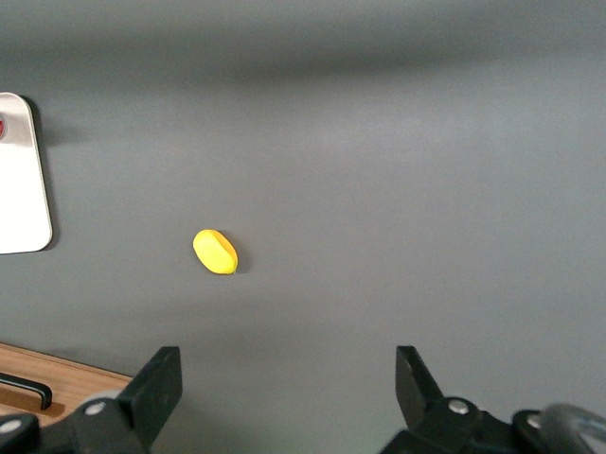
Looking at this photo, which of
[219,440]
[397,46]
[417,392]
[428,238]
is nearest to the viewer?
[417,392]

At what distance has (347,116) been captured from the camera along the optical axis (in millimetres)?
573

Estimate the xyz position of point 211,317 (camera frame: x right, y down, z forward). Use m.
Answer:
(-0.163, 0.157, 0.632)

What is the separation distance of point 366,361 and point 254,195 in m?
0.340

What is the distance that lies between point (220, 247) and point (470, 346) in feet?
1.460

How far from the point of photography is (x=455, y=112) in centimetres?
56.5

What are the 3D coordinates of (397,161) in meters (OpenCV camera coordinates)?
(0.137, -0.098, 0.581)

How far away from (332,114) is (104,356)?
1.837ft

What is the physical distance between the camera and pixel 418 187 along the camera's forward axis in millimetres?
586

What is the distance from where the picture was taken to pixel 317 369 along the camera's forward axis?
644 mm

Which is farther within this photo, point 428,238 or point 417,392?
point 428,238

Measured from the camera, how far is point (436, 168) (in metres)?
0.580

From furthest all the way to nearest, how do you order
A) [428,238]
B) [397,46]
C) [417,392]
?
[428,238]
[397,46]
[417,392]

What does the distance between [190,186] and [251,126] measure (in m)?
0.136

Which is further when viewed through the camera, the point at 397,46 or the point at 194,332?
the point at 194,332

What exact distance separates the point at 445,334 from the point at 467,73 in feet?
1.359

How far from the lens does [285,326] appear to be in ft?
2.070

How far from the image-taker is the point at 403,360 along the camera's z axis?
0.131 m

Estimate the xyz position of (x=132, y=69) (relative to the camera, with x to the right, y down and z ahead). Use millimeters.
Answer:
(-267, -234, 571)

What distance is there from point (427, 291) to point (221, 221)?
1.164 ft

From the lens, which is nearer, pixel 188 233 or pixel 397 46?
pixel 397 46

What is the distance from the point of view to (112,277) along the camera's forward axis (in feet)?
2.058

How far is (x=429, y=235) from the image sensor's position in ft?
1.962
